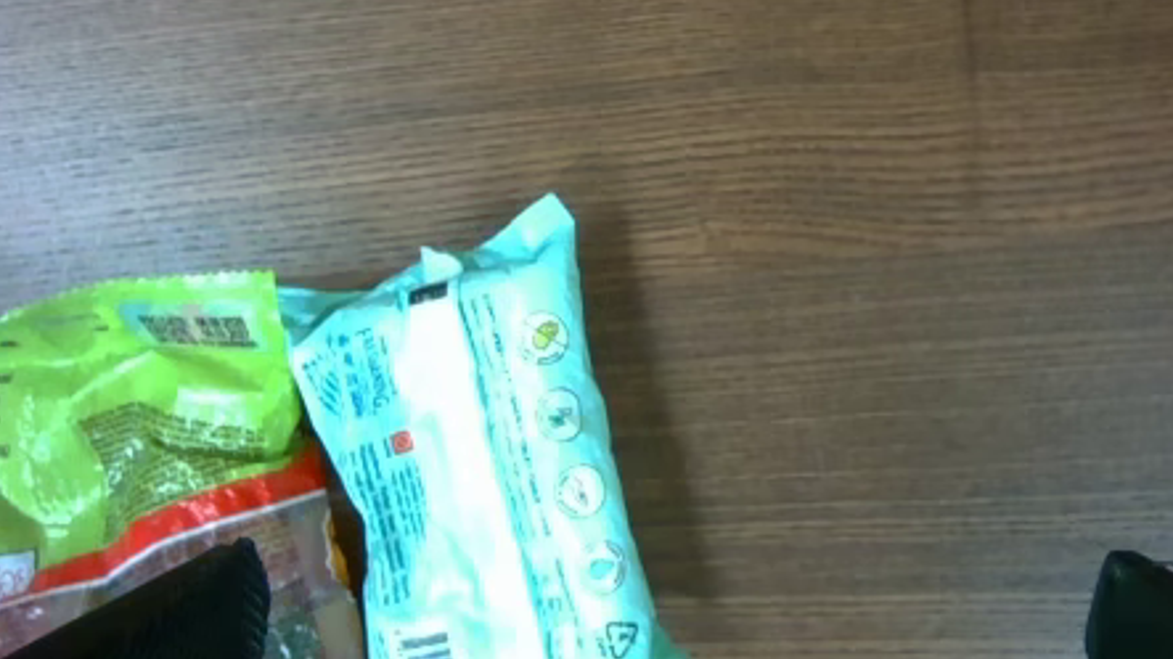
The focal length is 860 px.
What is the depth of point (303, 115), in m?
0.238
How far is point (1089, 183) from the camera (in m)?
0.232
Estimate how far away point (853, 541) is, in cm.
23.3
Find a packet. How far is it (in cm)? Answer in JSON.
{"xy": [70, 445], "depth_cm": 22.5}
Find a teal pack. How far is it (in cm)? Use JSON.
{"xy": [440, 361], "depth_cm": 20.7}
